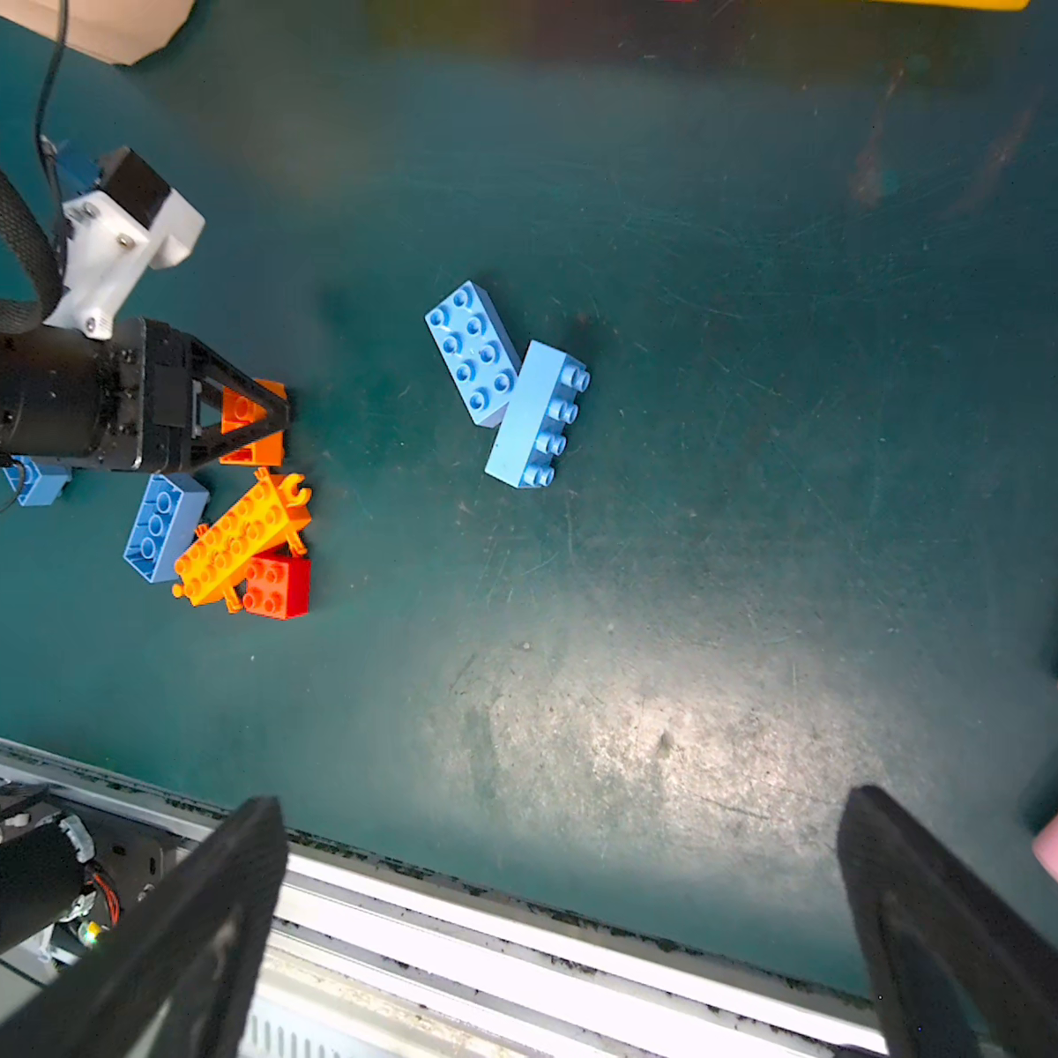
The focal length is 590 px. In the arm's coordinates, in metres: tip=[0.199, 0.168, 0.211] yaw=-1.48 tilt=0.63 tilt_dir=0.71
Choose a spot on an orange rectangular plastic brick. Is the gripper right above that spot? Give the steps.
Orange rectangular plastic brick: at (240, 413)
Spot straight below the gripper: (697, 618)
Offset right in the picture ≈ -0.249 m
Offset up in the picture ≈ 0.101 m
Picture right, in the arm's axes = (cos(yaw), sin(yaw)) = (cos(-1.48), sin(-1.48)) = (0.091, -0.996)
Picture up, in the arm's axes = (-sin(yaw), cos(yaw)) = (0.996, 0.091)
Move = offset right · picture right + offset up · picture up = -0.249 · (0.091, -0.996) + 0.101 · (0.996, 0.091) = (0.078, 0.257) m
Target = tip + move = (0.199, 0.168) + (0.078, 0.257) = (0.277, 0.425) m
Length of the move = √(0.078² + 0.257²) = 0.269 m
Lined up (within 0.02 m)? 0.269 ≥ 0.02, so no
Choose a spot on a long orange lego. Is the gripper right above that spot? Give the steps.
Long orange lego: at (264, 523)
Spot straight below the gripper: (697, 618)
Offset right in the picture ≈ -0.251 m
Offset up in the picture ≈ 0.042 m
Picture right, in the arm's axes = (cos(yaw), sin(yaw)) = (cos(-1.48), sin(-1.48)) = (0.091, -0.996)
Picture up, in the arm's axes = (-sin(yaw), cos(yaw)) = (0.996, 0.091)
Move = offset right · picture right + offset up · picture up = -0.251 · (0.091, -0.996) + 0.042 · (0.996, 0.091) = (0.019, 0.254) m
Target = tip + move = (0.199, 0.168) + (0.019, 0.254) = (0.218, 0.422) m
Length of the move = √(0.019² + 0.254²) = 0.255 m
Lined up (within 0.02 m)? 0.255 ≥ 0.02, so no
